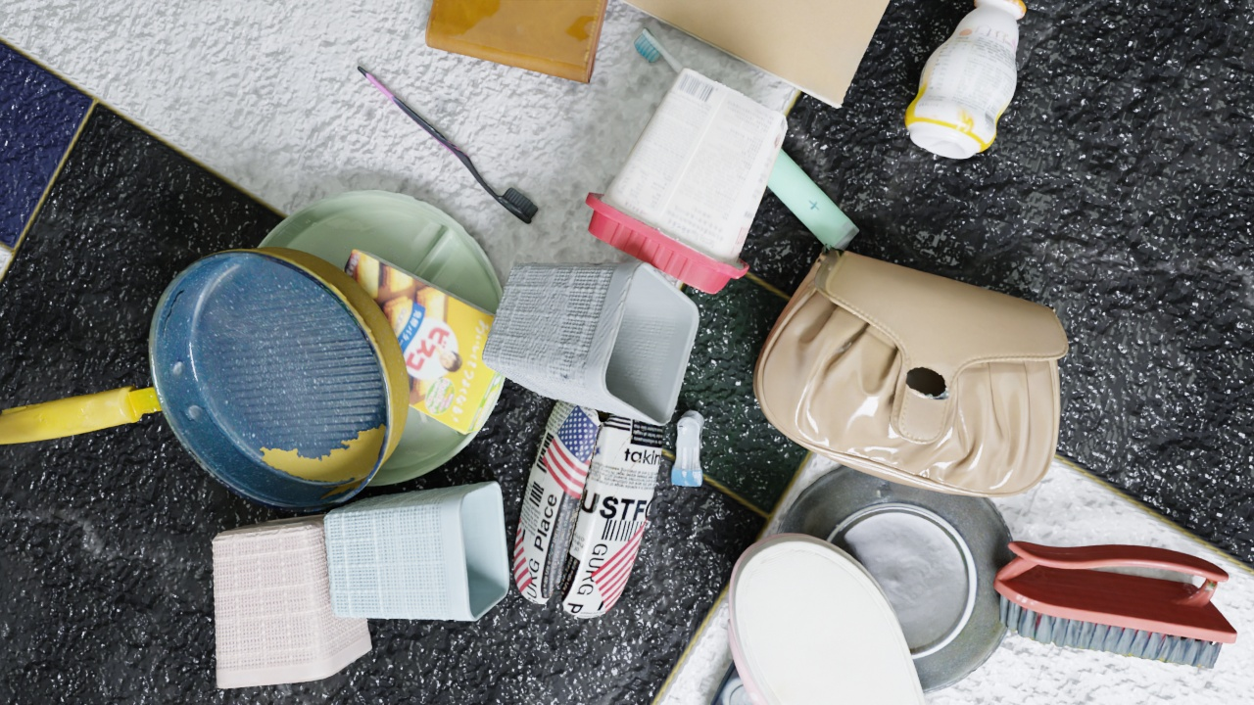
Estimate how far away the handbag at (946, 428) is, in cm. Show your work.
Edge pixels: (761, 347), (1059, 426)
Actual size ≈ 21.1 cm
Apparent size = √((1059 - 761)² + (426 - 347)²) = 308 px
Focal length ≈ 900 px
Distance = focal length · actual size / apparent size = 900 · 21.1 / 308 = 61.7 cm
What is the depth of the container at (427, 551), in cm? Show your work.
Edge pixels: (326, 551), (508, 551)
Actual size ≈ 13.5 cm
Apparent size = 508 - 326 = 182 px
Distance = focal length · actual size / apparent size = 900 · 13.5 / 182 = 66.8 cm
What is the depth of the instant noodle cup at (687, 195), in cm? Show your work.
Edge pixels: (735, 90), (648, 264)
Actual size ≈ 13.4 cm
Apparent size = √((735 - 648)² + (264 - 90)²) = 195 px
Distance = focal length · actual size / apparent size = 900 · 13.4 / 195 = 61.8 cm
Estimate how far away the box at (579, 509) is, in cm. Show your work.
Edge pixels: (619, 417), (569, 614)
Actual size ≈ 15.4 cm
Apparent size = √((619 - 569)² + (614 - 417)²) = 203 px
Distance = focal length · actual size / apparent size = 900 · 15.4 / 203 = 68.3 cm
